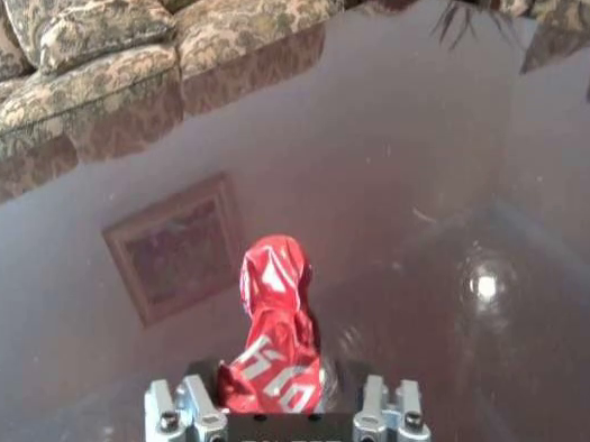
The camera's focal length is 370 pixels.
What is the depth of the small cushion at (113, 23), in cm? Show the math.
Physical size ≈ 38.8 cm
Edges: (40, 46), (163, 8)
Size in pixels = √((163 - 40)² + (46 - 8)²) = 129 px
Depth = focal length · physical size / size in pixels = 370 · 38.8 / 129 = 111.3 cm
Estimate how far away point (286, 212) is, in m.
0.409
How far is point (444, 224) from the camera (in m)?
0.340
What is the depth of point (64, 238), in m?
0.491
